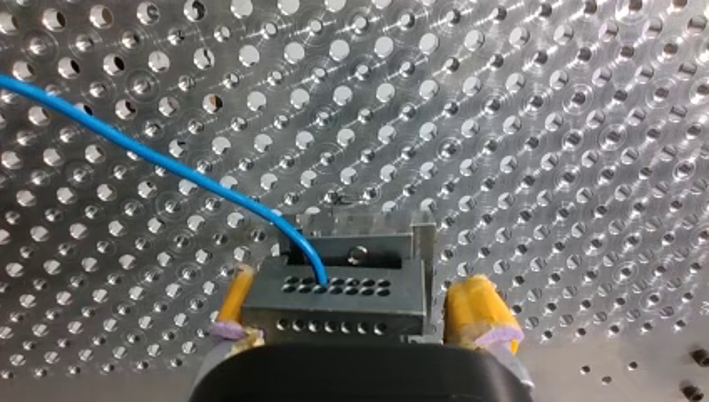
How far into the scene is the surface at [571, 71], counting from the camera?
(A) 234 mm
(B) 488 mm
(A) 234 mm
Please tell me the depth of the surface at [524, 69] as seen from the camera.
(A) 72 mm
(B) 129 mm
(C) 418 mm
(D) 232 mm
(D) 232 mm
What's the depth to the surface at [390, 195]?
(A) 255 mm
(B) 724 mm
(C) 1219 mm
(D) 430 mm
(A) 255 mm
